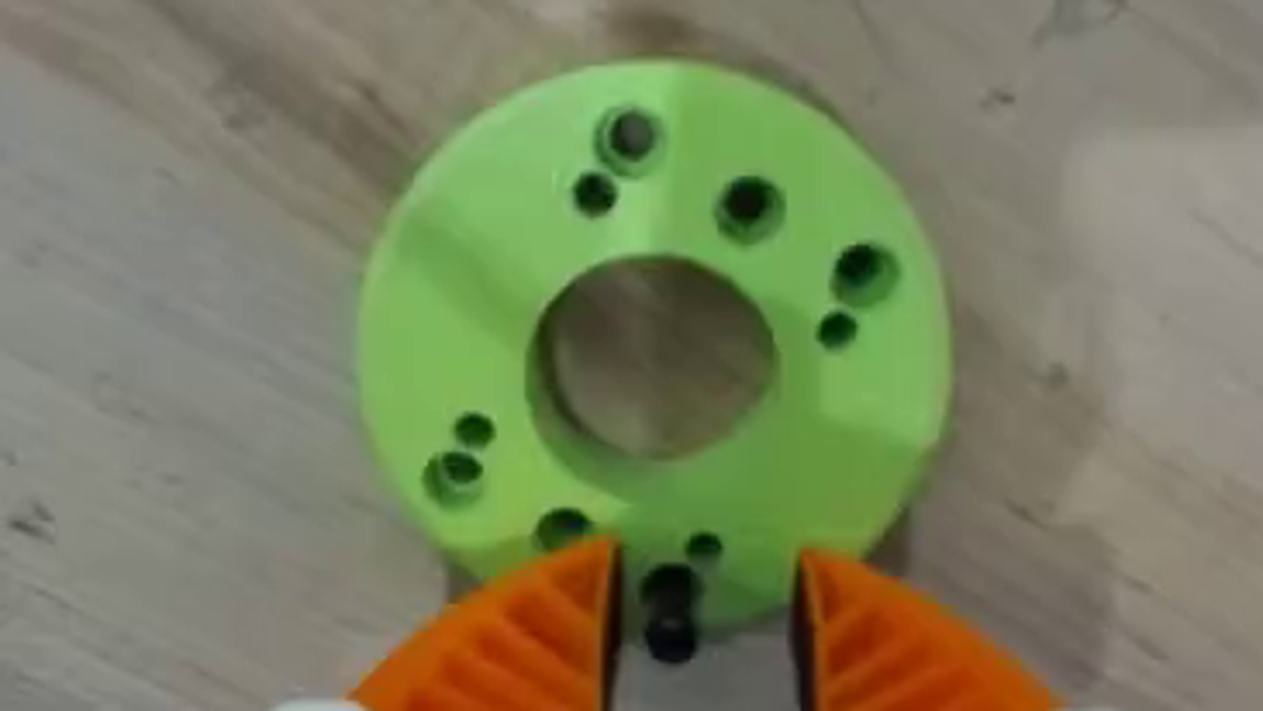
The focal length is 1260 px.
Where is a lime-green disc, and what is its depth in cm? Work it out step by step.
Pixel: (650, 160)
Endpoints: (367, 272), (947, 398)
Span in pixels = √((947 − 367)² + (398 − 272)²) = 594 px
Actual span ≈ 8.6 cm
Distance = focal length × actual span ÷ span in pixels = 1260 × 8.6 ÷ 594 = 18.2 cm
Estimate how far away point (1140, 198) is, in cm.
19.3
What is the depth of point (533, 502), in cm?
19.4
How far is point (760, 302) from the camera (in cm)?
18.0
